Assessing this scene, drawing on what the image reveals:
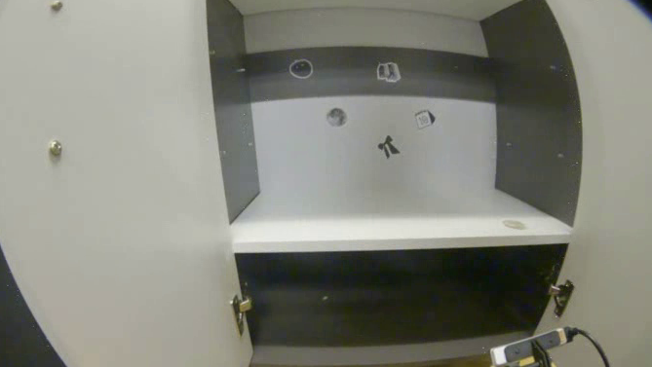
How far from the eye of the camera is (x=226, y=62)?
1.419ft

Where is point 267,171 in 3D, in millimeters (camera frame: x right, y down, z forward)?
(-114, -28, 605)

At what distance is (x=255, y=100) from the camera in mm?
582

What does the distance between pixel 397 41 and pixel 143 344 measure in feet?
2.132

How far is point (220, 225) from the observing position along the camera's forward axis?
1.036ft

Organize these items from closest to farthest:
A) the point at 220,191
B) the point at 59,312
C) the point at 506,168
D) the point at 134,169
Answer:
1. the point at 59,312
2. the point at 134,169
3. the point at 220,191
4. the point at 506,168

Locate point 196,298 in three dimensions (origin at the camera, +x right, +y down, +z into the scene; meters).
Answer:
(-0.114, 0.114, 0.240)

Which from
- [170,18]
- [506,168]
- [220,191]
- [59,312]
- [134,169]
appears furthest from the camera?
[506,168]

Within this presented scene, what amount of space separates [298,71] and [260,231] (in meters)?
0.369

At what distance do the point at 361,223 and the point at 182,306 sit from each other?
0.258 metres

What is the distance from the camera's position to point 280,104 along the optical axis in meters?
0.582

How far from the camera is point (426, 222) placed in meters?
0.406

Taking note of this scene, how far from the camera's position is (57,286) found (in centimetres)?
9.4

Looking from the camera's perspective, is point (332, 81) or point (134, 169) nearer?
point (134, 169)

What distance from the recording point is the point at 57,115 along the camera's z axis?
0.346ft

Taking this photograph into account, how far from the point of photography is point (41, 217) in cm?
9.3

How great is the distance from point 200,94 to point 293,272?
46.7 centimetres

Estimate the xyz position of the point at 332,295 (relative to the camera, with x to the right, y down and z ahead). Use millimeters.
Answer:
(17, 233, 540)

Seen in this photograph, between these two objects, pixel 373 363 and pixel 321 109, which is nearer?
pixel 373 363

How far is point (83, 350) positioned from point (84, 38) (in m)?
0.196

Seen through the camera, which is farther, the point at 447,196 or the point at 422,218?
the point at 447,196

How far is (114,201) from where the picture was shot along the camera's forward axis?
5.87 inches

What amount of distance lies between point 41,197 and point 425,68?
620 mm
